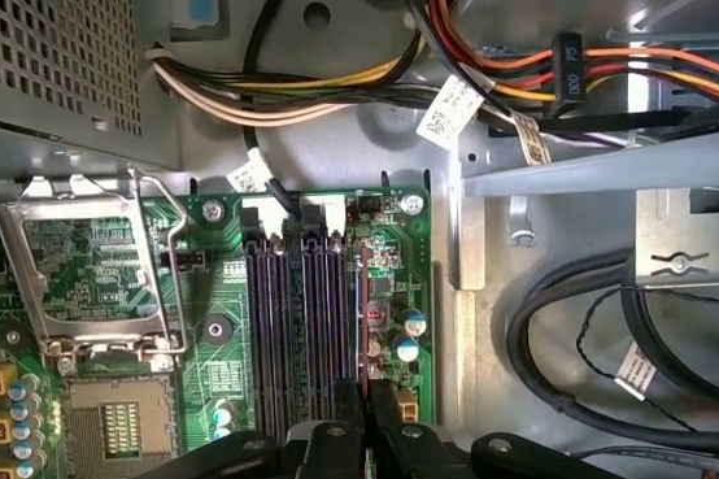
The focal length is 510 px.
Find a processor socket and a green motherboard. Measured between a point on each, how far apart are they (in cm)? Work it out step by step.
Processor socket: at (121, 419), depth ≈ 19.1 cm
Green motherboard: at (209, 327), depth ≈ 18.9 cm
Gap in the image plane ≈ 4.9 cm
Depth gap = 19.1 − 18.9 = 0.2 cm
Straight-line distance = √(gap in the image plane² + depth gap²) = √(4.9² + 0.2²) = 4.9 cm
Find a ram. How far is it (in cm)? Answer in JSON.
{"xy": [362, 327], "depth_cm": 18.5}
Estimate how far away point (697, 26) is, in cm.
16.1
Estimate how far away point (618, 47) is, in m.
0.17
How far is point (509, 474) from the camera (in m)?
0.10
